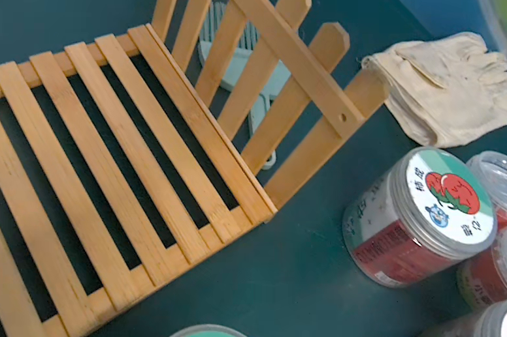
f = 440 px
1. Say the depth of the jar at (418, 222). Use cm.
roughly 31.4 cm
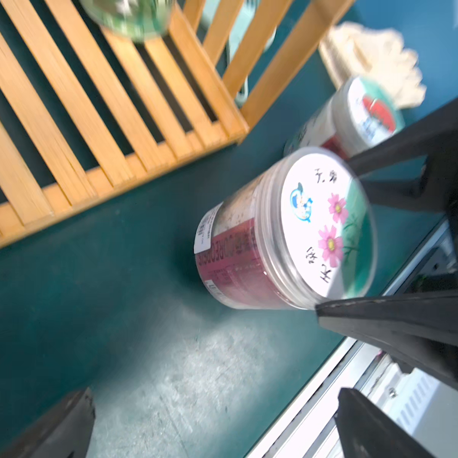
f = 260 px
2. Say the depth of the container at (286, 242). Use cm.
roughly 12.0 cm
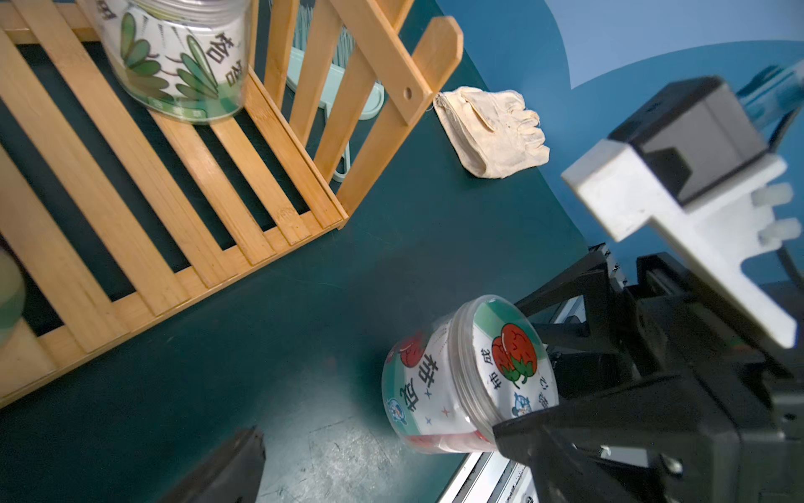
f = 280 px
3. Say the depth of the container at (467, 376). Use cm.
roughly 14.9 cm
